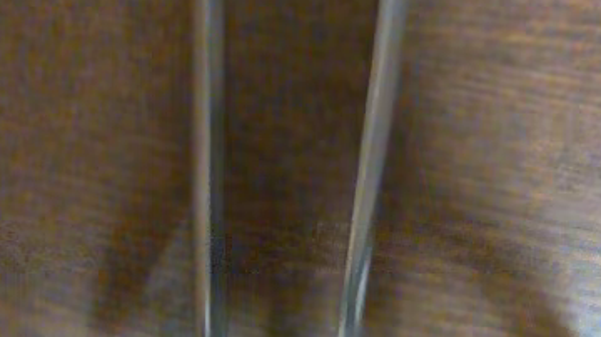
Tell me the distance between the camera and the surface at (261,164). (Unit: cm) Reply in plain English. 9.7 centimetres from the camera.
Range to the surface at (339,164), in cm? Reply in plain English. Roughly 9.5 centimetres from the viewpoint.
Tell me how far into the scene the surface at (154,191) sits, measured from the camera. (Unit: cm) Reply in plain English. 10.0 centimetres, roughly.
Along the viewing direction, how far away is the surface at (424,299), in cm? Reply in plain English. 9.6 centimetres.
